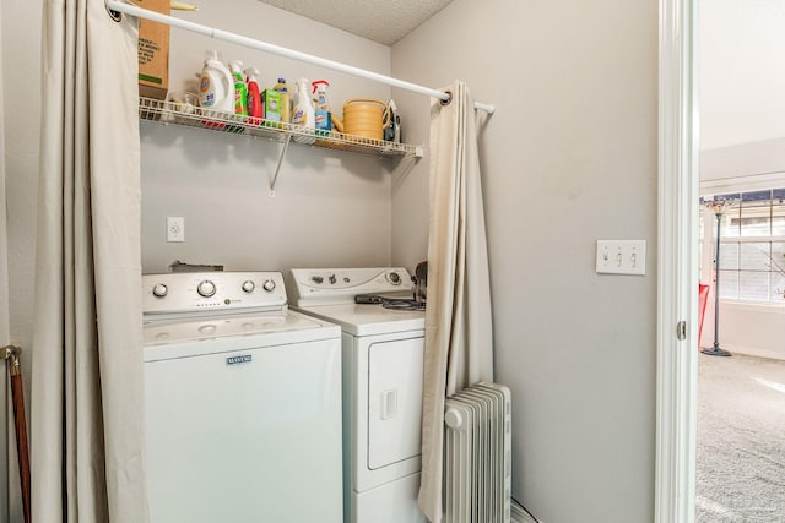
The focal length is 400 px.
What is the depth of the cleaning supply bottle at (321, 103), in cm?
206.1
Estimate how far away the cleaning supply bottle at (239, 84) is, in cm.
174.8
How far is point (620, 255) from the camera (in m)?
1.365
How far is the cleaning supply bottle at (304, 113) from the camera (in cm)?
191.5
